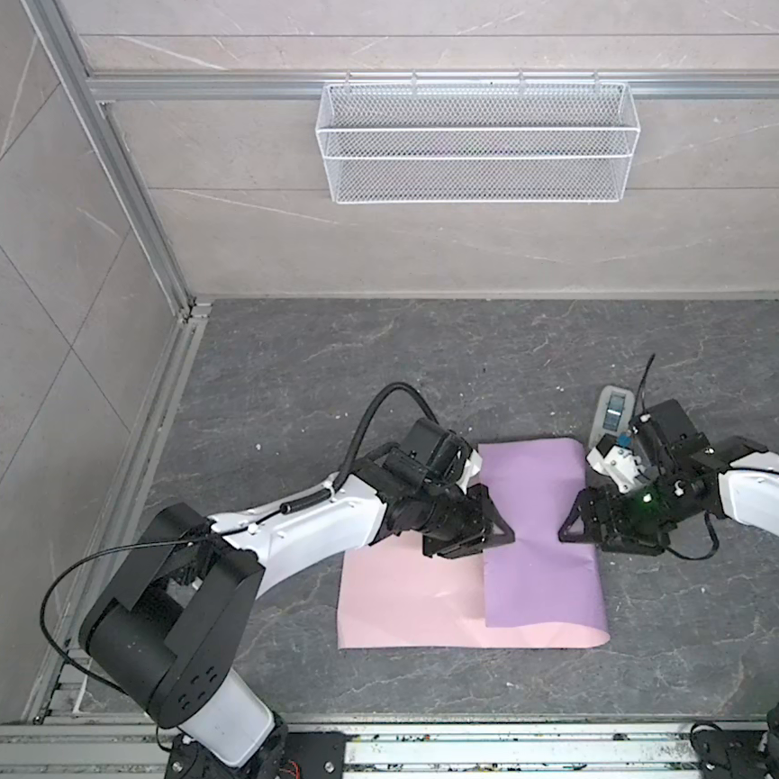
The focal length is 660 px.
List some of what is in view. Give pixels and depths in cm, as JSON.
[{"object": "white wire mesh basket", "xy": [374, 154], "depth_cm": 95.2}]
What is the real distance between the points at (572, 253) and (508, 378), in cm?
26.6
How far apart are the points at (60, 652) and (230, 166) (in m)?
0.782
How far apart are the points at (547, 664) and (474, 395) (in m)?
0.425
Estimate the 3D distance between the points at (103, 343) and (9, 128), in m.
0.331
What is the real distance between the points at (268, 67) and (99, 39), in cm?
22.9
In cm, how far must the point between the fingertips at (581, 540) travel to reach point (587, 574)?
4.9
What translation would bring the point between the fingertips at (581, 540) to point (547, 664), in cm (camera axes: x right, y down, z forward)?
-5.0, 14.4, -3.9
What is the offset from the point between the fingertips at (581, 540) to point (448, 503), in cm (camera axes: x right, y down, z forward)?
-17.2, -7.2, -10.0
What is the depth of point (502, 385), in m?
1.103
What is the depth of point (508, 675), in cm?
81.9
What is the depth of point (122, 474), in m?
1.054
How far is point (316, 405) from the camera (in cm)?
108.1
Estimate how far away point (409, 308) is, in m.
1.213
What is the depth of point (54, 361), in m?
0.901
